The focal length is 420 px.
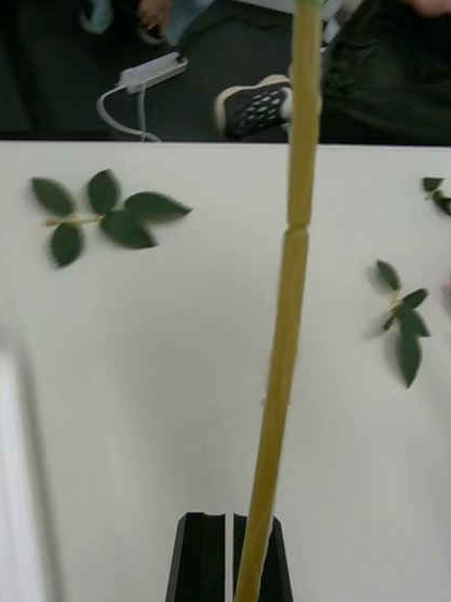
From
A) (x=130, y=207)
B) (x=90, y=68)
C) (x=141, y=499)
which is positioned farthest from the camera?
(x=90, y=68)

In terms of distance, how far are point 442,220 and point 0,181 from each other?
0.63 metres

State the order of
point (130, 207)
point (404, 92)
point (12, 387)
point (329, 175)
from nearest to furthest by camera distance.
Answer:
point (12, 387)
point (130, 207)
point (329, 175)
point (404, 92)

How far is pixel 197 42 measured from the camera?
1.86m

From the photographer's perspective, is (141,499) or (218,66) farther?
(218,66)

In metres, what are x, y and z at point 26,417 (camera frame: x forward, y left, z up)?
(0.319, 0.153, -0.090)

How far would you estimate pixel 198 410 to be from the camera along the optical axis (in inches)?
14.79

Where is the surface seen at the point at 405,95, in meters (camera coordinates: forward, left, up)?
(0.974, -0.418, 0.476)

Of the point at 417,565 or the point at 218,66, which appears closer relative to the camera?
the point at 417,565

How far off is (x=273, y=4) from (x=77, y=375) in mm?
2506

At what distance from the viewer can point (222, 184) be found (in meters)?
0.51

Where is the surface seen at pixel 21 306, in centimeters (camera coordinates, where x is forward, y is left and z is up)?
(35.3, 17.1, -0.5)

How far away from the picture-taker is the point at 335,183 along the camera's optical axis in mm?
598

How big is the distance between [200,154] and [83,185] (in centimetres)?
15.3

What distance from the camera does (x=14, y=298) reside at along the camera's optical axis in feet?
1.16

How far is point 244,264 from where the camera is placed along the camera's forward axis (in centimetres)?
46.9

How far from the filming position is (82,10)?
1655 mm

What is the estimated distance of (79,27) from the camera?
1.62 meters

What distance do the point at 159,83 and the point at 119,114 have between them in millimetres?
264

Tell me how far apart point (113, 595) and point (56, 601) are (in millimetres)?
39

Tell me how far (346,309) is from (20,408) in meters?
0.36

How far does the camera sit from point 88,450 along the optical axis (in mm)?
326

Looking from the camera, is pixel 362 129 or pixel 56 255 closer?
pixel 56 255
